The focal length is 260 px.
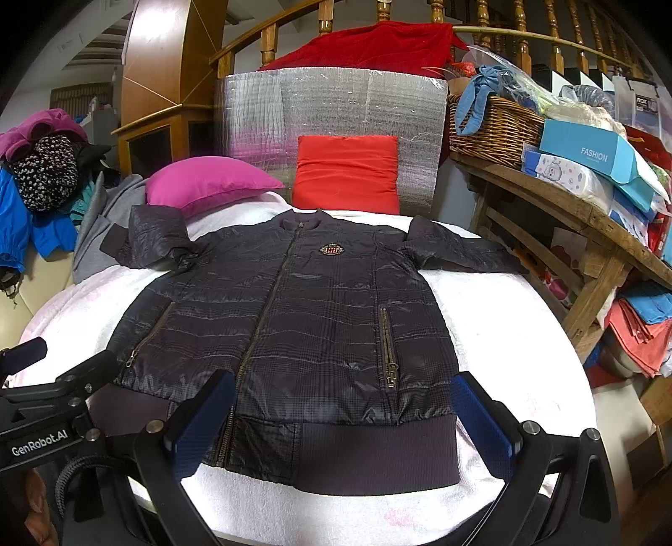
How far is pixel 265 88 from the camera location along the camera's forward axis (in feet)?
2.629

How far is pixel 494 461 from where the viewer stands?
0.063m

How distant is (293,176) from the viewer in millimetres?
1073

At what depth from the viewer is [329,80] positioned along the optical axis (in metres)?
0.787

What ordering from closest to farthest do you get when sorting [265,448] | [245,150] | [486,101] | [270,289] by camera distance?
1. [265,448]
2. [270,289]
3. [486,101]
4. [245,150]

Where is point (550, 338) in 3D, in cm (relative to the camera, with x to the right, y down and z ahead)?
(40.1, 8.1, 36.9)

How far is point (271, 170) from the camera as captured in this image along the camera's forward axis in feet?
3.449

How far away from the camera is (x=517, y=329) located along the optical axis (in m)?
0.387

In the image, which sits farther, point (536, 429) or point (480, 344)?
point (480, 344)

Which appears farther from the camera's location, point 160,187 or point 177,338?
point 160,187

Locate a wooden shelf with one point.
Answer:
[588,214]

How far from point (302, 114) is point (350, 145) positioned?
261mm

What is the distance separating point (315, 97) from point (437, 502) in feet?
4.058

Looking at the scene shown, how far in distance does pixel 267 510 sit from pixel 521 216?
48.11 inches

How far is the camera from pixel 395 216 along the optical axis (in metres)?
0.847

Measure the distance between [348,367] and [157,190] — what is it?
68.0 centimetres

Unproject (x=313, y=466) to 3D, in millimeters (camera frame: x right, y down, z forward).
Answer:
(-25, 158, 202)

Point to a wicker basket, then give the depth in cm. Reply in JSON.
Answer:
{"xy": [492, 126], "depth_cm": 55.0}

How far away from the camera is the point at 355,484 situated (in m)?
0.193
